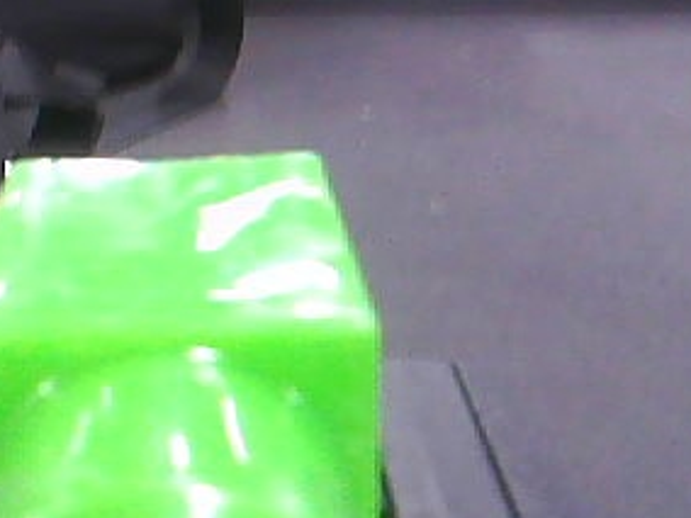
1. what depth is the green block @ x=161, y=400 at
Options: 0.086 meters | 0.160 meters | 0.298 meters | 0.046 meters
0.086 meters
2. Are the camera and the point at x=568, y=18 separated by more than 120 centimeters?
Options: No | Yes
No
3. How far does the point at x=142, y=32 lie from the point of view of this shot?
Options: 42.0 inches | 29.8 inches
29.8 inches
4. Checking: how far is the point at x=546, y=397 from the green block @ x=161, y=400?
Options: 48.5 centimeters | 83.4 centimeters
48.5 centimeters
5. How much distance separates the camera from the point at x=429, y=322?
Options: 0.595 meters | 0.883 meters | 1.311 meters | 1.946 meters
0.595 meters
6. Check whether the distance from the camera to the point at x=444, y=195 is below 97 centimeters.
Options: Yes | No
Yes
